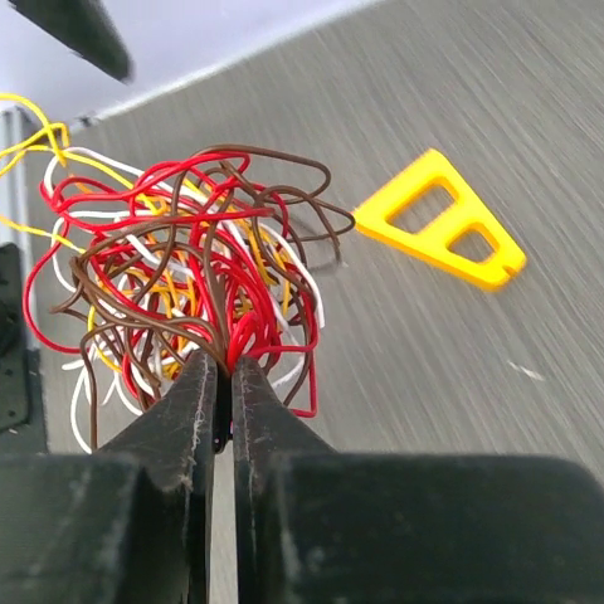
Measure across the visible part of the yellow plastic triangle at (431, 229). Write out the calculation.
Real size: about 11.6 cm
Edges: (391, 181), (478, 286)
Size in pixels = sqrt((478 - 391)^2 + (286 - 181)^2) = 136 px
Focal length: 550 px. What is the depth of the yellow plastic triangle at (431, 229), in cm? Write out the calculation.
Depth = focal length * real size / size in pixels = 550 * 11.6 / 136 = 46.9 cm
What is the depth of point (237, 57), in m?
0.611
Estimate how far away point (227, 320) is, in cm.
14.9
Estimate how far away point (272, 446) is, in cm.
8.4
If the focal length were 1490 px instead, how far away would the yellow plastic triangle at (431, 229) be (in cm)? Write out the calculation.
Depth = focal length * real size / size in pixels = 1490 * 11.6 / 136 = 127.1 cm
